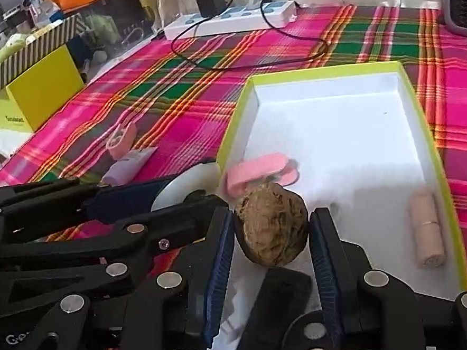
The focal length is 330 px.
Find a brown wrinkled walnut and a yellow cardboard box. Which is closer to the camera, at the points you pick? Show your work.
Brown wrinkled walnut: pixel (271, 214), depth ≈ 11.3 cm
Yellow cardboard box: pixel (22, 107), depth ≈ 42.5 cm
Depths: 11.3 < 42.5
Closer: brown wrinkled walnut
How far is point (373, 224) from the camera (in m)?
0.199
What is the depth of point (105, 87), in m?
0.494
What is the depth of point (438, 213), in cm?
17.4
